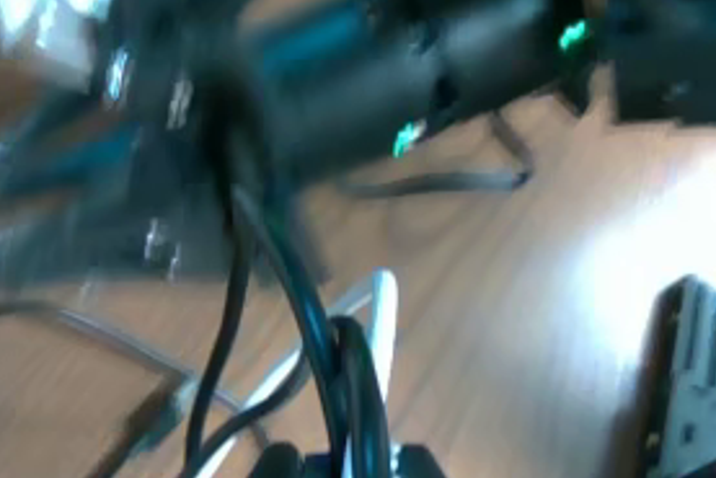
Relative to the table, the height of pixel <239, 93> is 8.1 inches.
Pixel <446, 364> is 0.0 inches above the table.
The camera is 14.3 inches above the table.
